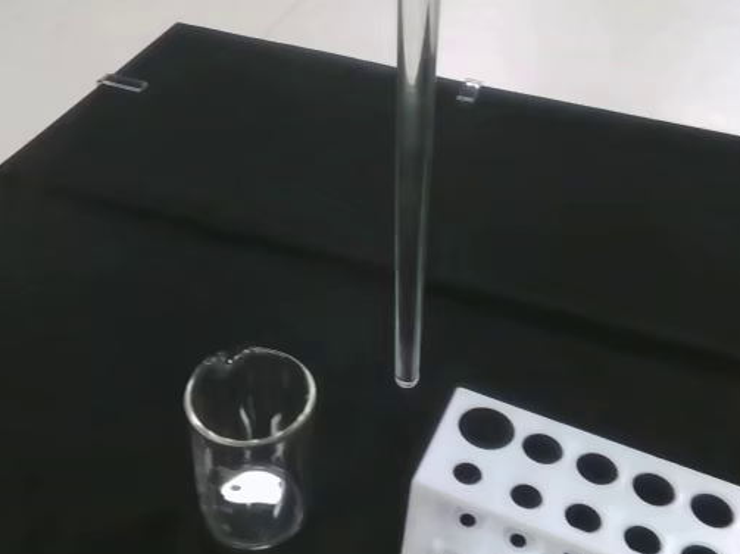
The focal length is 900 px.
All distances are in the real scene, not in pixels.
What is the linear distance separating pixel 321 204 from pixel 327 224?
0.03 m

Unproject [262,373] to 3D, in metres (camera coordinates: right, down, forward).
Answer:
(-0.060, 0.054, 0.505)

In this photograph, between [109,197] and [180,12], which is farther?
[180,12]

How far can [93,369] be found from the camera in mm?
609

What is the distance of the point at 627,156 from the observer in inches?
33.25

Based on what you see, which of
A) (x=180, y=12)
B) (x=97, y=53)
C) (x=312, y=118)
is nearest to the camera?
(x=312, y=118)

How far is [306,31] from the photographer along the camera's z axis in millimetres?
1899

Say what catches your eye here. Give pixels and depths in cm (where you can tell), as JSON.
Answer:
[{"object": "small clear beaker", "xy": [249, 463]}, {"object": "white test tube rack", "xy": [637, 517], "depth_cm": 44.5}, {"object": "clear glass rod", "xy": [415, 157]}]

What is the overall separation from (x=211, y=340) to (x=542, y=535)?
0.28 metres

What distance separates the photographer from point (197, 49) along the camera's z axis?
96.5cm

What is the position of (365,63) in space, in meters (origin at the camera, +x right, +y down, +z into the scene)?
(-0.005, -0.230, 0.960)

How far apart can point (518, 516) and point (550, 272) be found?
29.9 cm

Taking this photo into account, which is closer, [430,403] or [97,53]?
[430,403]

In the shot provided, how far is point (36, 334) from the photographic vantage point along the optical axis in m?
0.63

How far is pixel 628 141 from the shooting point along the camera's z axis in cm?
86.5

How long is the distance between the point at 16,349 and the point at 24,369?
0.02 m

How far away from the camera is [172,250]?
707mm

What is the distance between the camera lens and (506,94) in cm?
92.4
